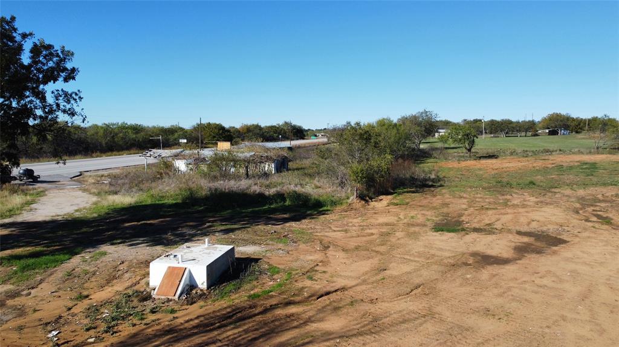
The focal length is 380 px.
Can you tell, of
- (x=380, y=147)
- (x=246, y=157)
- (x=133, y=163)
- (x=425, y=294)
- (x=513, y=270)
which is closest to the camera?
(x=425, y=294)

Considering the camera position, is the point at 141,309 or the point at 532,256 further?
the point at 532,256

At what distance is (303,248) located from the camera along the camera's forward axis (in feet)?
35.9

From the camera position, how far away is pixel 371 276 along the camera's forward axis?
8461 mm

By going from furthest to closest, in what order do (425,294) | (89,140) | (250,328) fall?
(89,140)
(425,294)
(250,328)

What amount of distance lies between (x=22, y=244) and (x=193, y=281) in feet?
25.9

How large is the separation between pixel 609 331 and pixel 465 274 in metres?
2.88

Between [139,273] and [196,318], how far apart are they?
130 inches

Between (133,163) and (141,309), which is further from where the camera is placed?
(133,163)

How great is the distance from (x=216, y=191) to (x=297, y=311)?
46.7 feet

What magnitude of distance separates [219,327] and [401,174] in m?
20.2

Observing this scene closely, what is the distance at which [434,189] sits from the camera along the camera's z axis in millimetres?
22125

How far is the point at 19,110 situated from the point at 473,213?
640 inches

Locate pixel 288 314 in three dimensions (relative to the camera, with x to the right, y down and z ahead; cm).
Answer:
(-37, 244, 654)

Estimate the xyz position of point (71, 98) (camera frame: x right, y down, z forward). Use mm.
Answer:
(-7816, -2476, 12398)

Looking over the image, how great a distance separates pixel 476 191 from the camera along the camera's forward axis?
20.8 metres

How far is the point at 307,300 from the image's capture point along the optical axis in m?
7.18

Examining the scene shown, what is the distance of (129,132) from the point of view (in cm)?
5741

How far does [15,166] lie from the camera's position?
40.9 feet

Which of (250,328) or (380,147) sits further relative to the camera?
(380,147)

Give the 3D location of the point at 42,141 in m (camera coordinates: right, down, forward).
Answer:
(-8.91, -1.07, 12.63)

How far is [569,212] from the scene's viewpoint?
15023mm

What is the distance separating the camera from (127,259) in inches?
400
